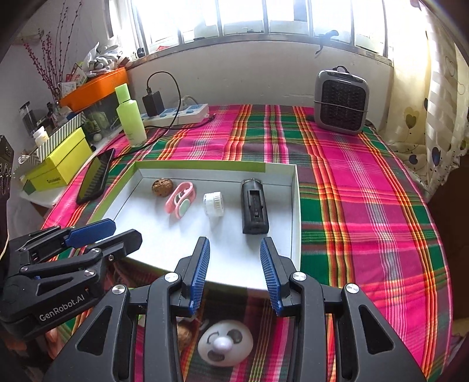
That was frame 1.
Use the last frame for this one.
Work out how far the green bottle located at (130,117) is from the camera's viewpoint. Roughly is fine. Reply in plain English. Close to 320 mm.
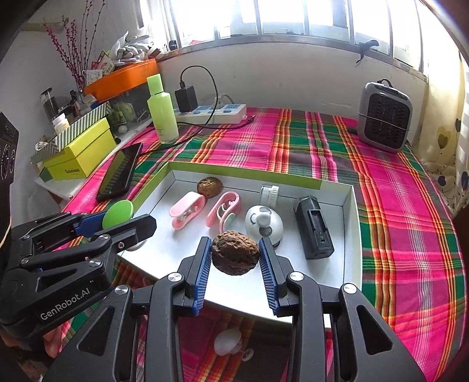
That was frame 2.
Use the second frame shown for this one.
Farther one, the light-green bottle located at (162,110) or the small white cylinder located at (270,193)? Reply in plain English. The light-green bottle, I'd say.
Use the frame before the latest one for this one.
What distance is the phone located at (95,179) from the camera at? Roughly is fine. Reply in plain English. Around 287 mm.
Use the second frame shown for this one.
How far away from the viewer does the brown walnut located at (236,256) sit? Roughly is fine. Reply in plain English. About 102 mm.
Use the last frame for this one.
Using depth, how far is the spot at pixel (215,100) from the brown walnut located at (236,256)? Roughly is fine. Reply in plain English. Looks like 413 mm.
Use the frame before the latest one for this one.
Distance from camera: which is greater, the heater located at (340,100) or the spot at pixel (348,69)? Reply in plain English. It's the spot at pixel (348,69).
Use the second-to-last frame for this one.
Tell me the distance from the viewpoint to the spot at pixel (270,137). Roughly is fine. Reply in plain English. 313 mm or so.
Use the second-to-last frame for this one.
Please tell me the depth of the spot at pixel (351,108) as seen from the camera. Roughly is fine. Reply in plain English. Estimated at 268 mm.
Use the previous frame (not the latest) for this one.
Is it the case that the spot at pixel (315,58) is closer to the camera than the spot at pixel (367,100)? Nope
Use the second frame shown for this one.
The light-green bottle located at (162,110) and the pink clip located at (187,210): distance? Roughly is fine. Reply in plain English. I'd say 241 mm.
